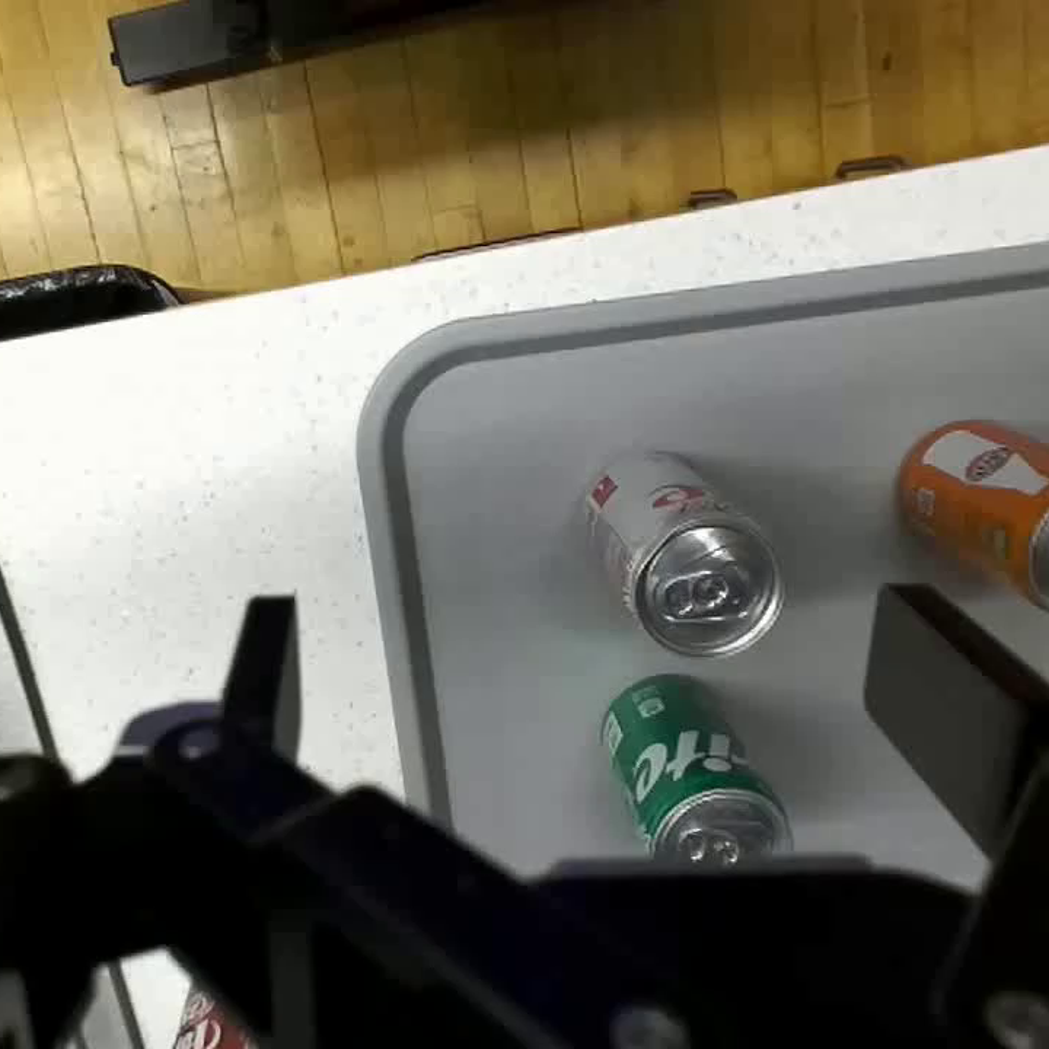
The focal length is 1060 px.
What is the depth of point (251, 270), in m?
1.305
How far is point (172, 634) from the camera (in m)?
0.502
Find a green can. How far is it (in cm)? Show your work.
Pixel: (702, 803)
Opposite edges: (630, 806), (743, 749)
Apparent size = sqrt((743 - 630)^2 + (806 - 749)^2) = 127 px
Real size ≈ 5.1 cm
Distance from the camera = focal length * real size / apparent size = 1060 * 5.1 / 127 = 42.6 cm
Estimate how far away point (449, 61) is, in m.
1.236
